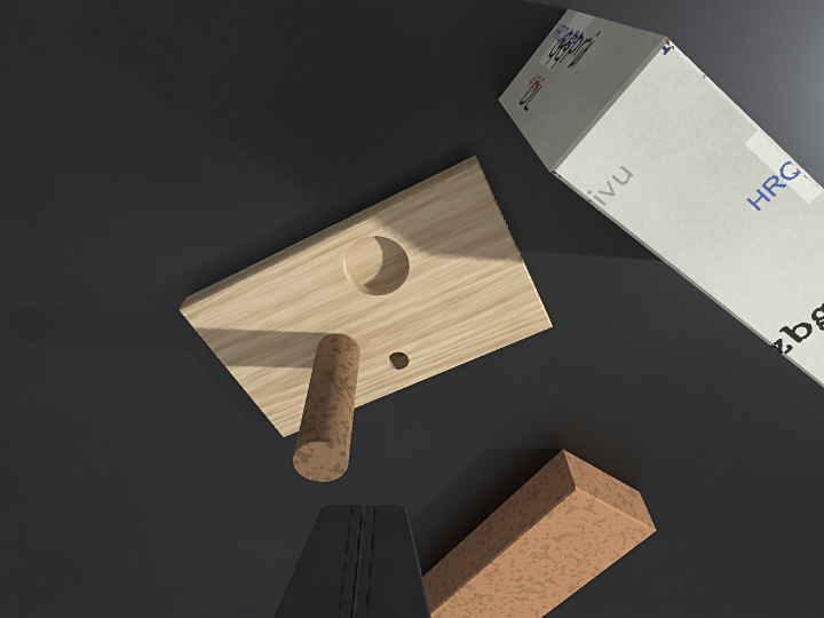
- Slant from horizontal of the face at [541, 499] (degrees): 90
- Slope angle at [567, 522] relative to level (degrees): 0
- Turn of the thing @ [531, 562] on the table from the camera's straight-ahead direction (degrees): 36
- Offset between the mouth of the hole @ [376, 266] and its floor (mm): 6
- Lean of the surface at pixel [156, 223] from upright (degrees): 90
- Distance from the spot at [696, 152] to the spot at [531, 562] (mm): 210
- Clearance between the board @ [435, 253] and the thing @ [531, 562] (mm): 70
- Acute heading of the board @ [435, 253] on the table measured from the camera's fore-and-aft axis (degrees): 65
